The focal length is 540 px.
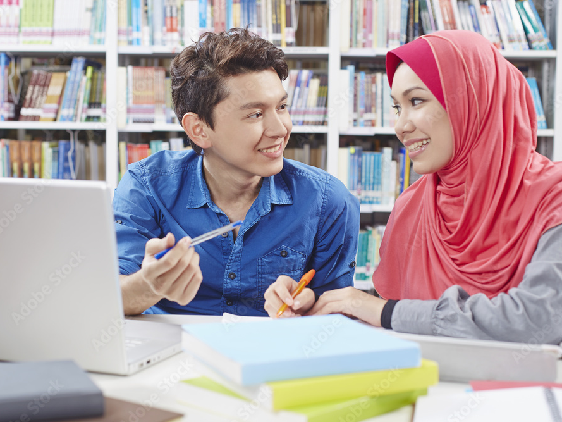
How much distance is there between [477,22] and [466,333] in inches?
79.8

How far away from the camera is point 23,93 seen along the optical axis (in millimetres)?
2754

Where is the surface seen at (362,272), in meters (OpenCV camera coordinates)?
(0.40, 0.30, 2.64)

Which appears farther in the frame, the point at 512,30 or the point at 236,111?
the point at 512,30

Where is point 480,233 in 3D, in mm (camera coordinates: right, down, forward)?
(414, 46, 1122)

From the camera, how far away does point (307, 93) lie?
258cm

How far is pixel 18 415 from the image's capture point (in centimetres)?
60

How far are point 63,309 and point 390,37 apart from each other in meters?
2.18

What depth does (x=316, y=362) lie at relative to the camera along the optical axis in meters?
0.60

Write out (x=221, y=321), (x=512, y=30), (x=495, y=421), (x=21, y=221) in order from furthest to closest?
(x=512, y=30), (x=221, y=321), (x=21, y=221), (x=495, y=421)

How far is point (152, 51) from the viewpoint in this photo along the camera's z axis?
257 cm

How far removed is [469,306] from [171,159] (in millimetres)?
923

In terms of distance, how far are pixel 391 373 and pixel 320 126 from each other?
2024 mm

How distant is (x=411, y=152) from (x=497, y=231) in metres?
0.27

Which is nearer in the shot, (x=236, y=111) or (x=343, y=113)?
(x=236, y=111)

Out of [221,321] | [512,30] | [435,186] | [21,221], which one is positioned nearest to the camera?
[21,221]

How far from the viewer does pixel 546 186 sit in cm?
105

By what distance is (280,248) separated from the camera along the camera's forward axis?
4.58 ft

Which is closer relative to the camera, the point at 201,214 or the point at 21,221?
the point at 21,221

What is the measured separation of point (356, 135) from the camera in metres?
2.75

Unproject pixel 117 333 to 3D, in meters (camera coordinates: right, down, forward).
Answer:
(-0.22, 0.16, 0.72)

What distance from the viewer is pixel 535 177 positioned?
3.57ft

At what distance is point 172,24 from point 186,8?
0.32 ft
